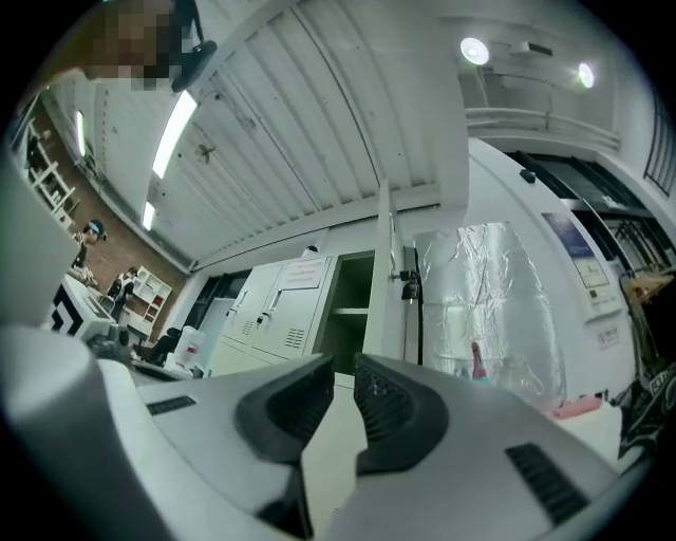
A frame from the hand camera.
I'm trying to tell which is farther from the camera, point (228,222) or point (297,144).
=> Point (228,222).
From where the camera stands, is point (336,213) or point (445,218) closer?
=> Point (445,218).
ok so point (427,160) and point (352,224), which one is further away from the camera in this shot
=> Point (352,224).
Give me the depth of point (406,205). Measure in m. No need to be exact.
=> 1.3 m.
